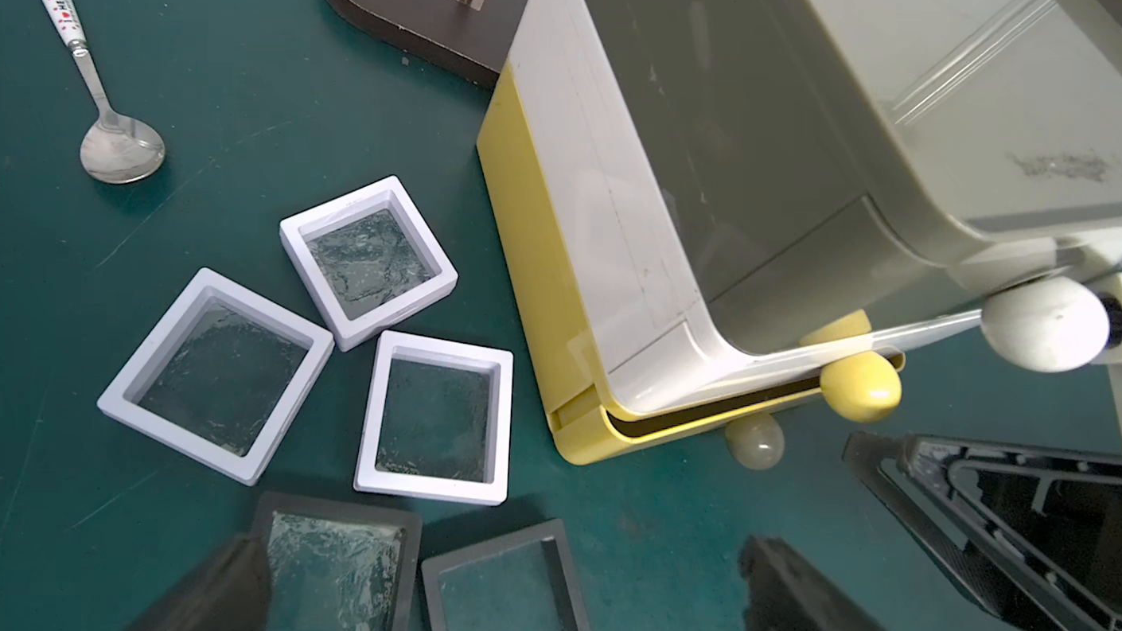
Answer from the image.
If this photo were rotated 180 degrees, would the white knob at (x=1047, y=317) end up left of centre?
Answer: Yes
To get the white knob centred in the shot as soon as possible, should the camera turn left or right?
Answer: Right
